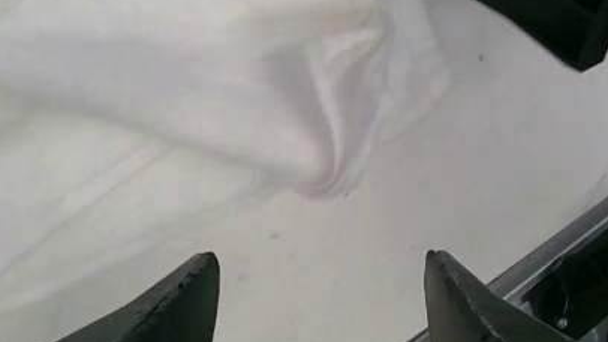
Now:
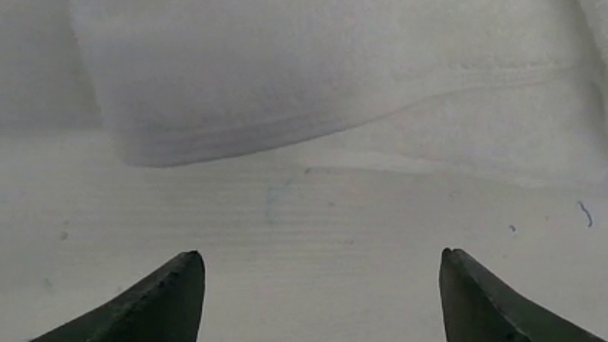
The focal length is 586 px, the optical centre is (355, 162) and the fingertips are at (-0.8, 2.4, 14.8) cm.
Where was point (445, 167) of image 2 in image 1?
[162, 235]
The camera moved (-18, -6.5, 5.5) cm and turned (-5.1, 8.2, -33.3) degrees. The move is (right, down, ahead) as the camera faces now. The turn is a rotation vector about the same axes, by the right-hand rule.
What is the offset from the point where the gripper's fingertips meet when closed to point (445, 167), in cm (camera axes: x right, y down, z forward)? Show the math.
In image 1: (162, 235)
Lens distortion: small
Corrected for the turn = (162, 235) rotated by (5.1, -8.2, 33.3) degrees = (74, 38)
Parallax in x = 74 - 445 = -371 px
Pixels from centre = 74 - 355 = -281 px
Depth = (focal length × move right - pixels from centre × move ahead) / parallax = (586 × (-18) - (-281) × 5.5) / (-371) = (-10548 - (-1545.5)) / (-371) = -9002.5 / (-371) = 24.3 cm
Right of the camera = (x - centre x) × depth / focal length = (445 - 355) × 24.3 / 586 = 3.7 cm
Down from the camera = (y - centre y) × depth / focal length = (167 - 162) × 24.3 / 586 = 0.2 cm
Offset = (right, down, depth) - fingertips = (3.7, 0.2, 24.3) - (-0.8, 2.4, 14.8) = (4.5, -2.2, 9.5) cm
Between the fingers? no
